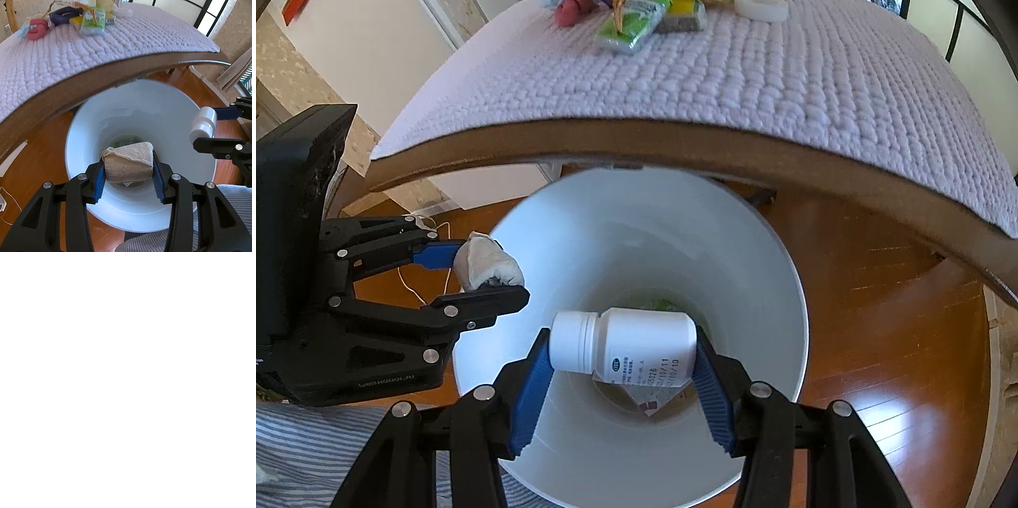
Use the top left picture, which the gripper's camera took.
(1) How far does the white trash bin at column 193, row 160 lie from the point of view of this shot?
Solution: ~9.1 inches
(2) How far does the bottle at column 203, row 124 lie from the point of view of this shot?
Solution: ~3.8 inches
(3) How far does the crumpled beige paper towel wad at column 129, row 160 lie from the point of view of this shot?
Solution: ~3.3 inches
(4) How far does the white knitted cloth at column 55, row 62 lie from the point of view of this shot?
Solution: ~4.0 inches
(5) How far does the point at column 167, row 48 lie from the point of view of this shot?
Solution: ~5.4 inches
(6) How far does the point at column 166, row 68 lie from the point of view of this shot?
Solution: ~5.2 inches
(7) distance from the white knitted cloth at column 55, row 62 to the bottle at column 203, row 124?
Solution: ~6.6 inches
